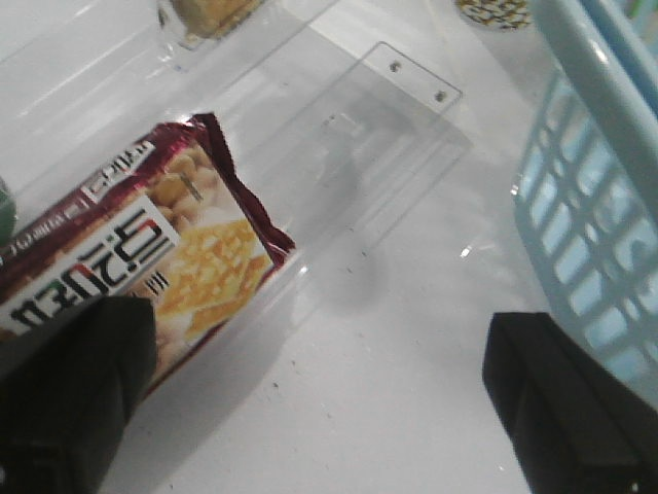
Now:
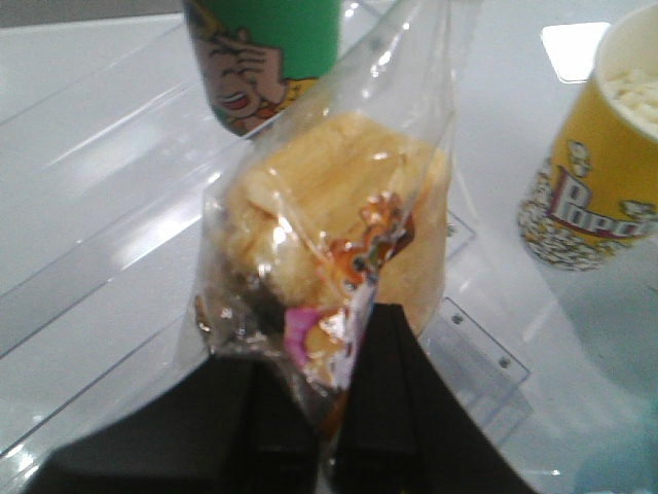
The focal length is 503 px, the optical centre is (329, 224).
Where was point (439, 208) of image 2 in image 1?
out of view
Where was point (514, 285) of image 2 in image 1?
[451, 48]
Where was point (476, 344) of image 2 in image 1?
[416, 97]
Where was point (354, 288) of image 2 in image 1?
out of view
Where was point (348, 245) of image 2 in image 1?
out of view
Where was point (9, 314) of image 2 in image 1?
out of view
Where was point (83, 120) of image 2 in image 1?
out of view
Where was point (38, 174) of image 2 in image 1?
out of view
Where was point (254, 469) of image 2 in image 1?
on the gripper
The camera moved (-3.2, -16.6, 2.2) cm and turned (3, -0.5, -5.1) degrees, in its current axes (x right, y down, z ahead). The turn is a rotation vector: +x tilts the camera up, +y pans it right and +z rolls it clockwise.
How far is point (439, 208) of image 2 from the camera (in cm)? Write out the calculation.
Match in image 1: out of view, so can't triangulate
Depth by eye: about 13.6 cm
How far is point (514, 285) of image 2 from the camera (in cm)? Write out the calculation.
Match in image 1: (451, 48)
Lens distortion: small
With the camera's turn undone = (451, 48) rotated by (-3, 0.5, 5.1) degrees = (467, 88)
Parallax in y = 88 - 285 = -197 px
Pixels from centre = 88 - 224 = -136 px
Depth = (focal length * move down - pixels from centre * move ahead) / parallax = (503 * (-16.6) - (-136) * 2.2) / (-197) = (-8349.8 - (-299.2)) / (-197) = -8050.6 / (-197) = 40.9 cm
